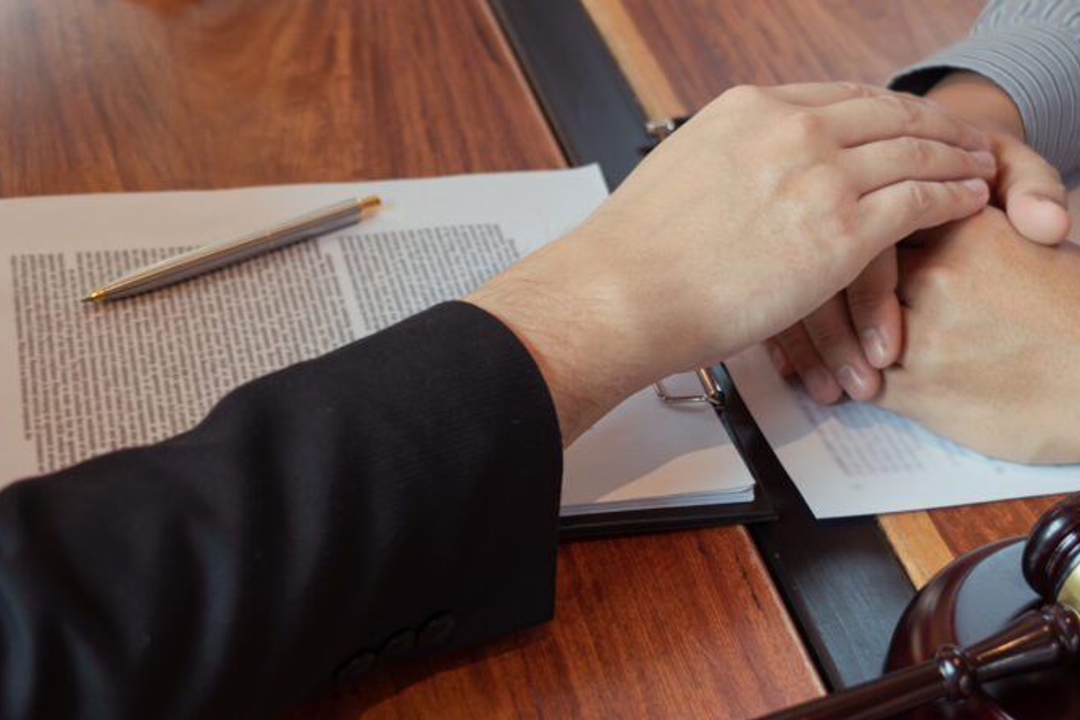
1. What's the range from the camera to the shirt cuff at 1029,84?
0.808 m or so.
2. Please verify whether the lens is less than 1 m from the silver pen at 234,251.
yes
